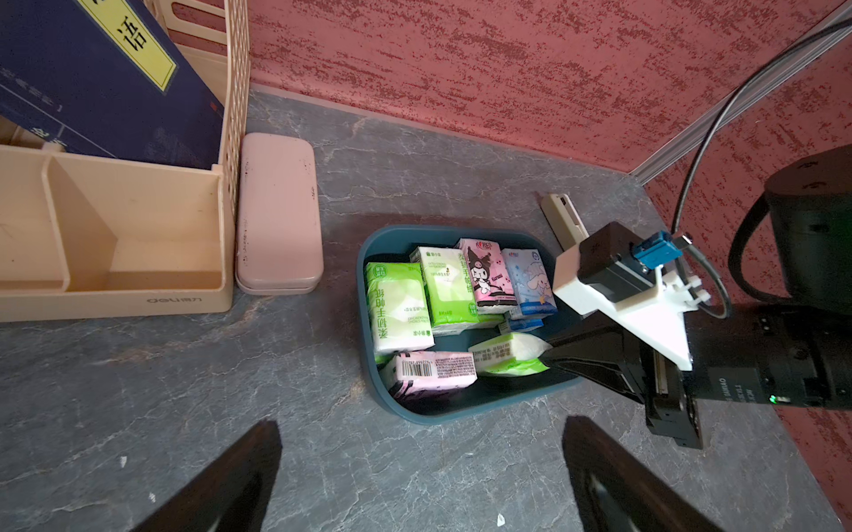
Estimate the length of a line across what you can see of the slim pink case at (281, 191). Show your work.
Physical span ≈ 16.4 cm
Edge pixels: (279, 295), (283, 135)
Span in the image = √((283 − 279)² + (295 − 135)²) = 160 px
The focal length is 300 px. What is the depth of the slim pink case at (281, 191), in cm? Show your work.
Depth = focal length × physical span ÷ span in the image = 300 × 16.4 ÷ 160 = 30.8 cm
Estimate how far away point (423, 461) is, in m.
0.263
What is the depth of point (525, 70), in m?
0.472
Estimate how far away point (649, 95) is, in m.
0.567
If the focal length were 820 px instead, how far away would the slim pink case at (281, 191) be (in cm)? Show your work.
Depth = focal length × physical span ÷ span in the image = 820 × 16.4 ÷ 160 = 84.0 cm
